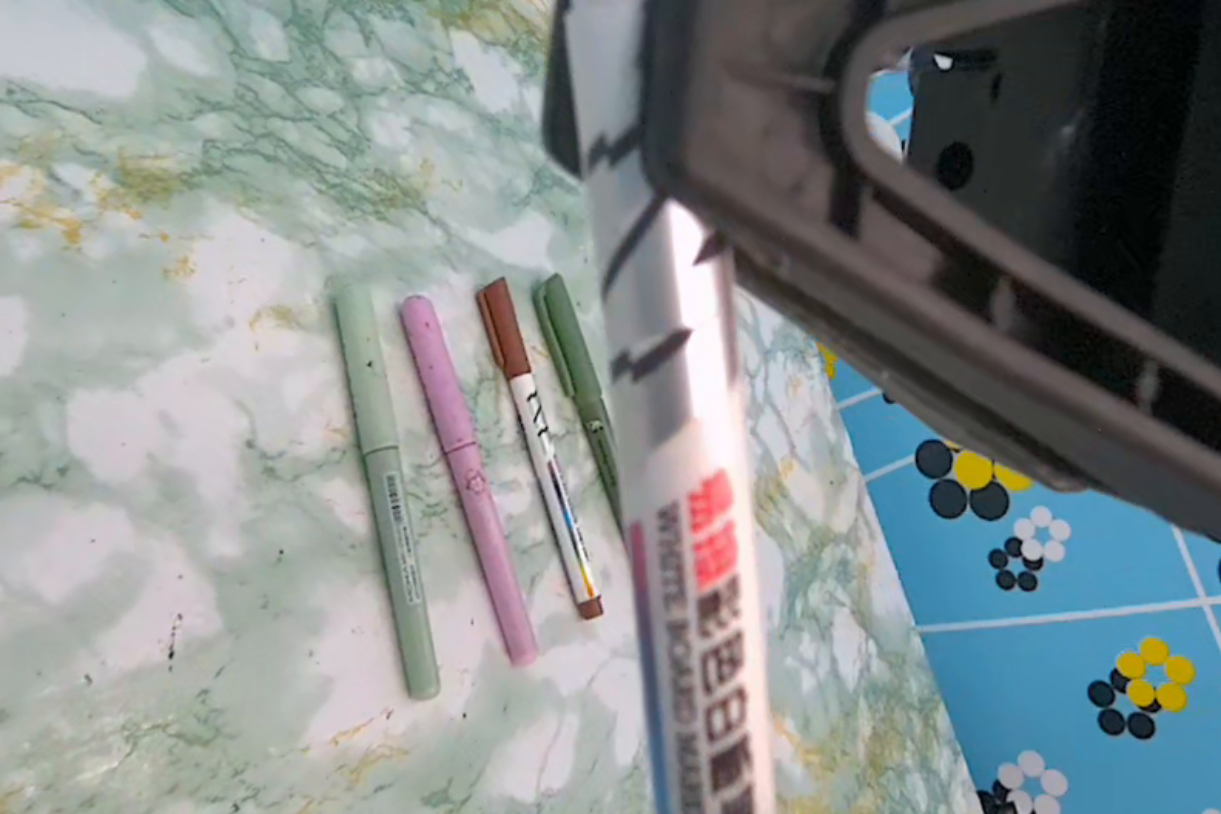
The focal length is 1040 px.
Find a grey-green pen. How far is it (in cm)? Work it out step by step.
Position in the image: (352, 304)
Edges: (349, 284), (427, 698)
Apparent size = sqrt((427 - 349)**2 + (698 - 284)**2) = 421 px
Physical size ~ 13.8 cm
Distance from the camera = focal length * physical size / apparent size = 1040 * 13.8 / 421 = 34.1 cm
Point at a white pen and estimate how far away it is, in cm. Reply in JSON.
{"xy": [671, 298], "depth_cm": 7.3}
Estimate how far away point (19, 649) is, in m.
0.25
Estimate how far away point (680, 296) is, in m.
0.07
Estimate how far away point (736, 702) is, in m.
0.08
